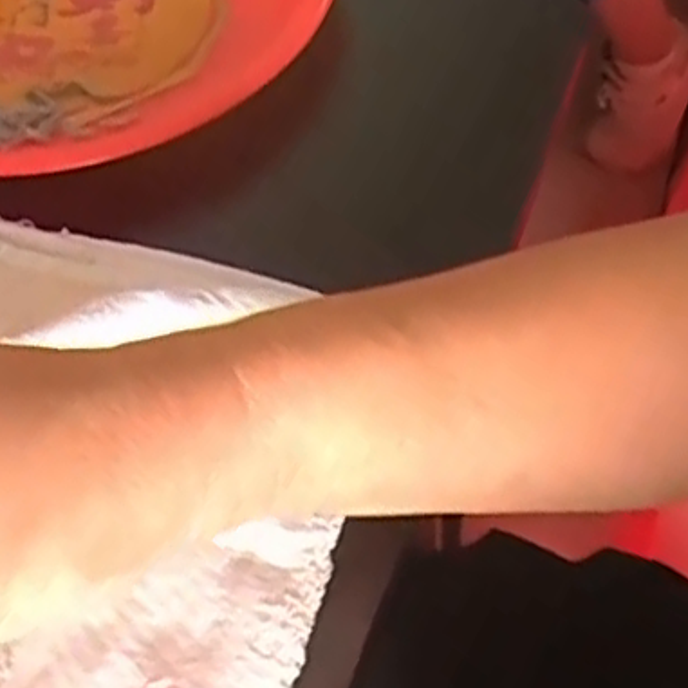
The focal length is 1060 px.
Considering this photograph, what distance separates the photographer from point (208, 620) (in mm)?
296

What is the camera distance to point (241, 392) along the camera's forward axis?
8.69 inches

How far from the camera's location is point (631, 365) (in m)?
0.270

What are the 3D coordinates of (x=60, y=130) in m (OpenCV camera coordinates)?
(-0.112, -0.084, 0.415)

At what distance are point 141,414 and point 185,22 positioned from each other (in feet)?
0.942

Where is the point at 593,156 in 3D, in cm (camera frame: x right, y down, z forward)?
(32.5, -24.5, 136.7)

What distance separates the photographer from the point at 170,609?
0.984ft

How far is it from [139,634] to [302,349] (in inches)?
4.42

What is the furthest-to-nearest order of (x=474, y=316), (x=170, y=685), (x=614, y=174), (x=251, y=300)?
1. (x=614, y=174)
2. (x=251, y=300)
3. (x=170, y=685)
4. (x=474, y=316)

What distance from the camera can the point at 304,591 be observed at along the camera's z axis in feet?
0.988

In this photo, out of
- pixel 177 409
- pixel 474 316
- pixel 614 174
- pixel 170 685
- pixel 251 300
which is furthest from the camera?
pixel 614 174

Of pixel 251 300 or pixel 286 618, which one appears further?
pixel 251 300

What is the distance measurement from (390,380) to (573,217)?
1.238m

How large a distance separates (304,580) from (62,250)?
153mm

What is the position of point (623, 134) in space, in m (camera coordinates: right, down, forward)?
(0.355, -0.266, 1.328)

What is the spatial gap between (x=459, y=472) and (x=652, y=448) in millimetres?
56

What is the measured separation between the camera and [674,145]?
132.5cm

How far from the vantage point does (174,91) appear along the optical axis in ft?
1.378

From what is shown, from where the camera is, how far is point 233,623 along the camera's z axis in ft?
0.962

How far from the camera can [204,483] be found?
0.213m

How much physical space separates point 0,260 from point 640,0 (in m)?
0.990

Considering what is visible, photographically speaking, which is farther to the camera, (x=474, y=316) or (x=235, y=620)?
(x=235, y=620)

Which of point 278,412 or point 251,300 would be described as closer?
point 278,412
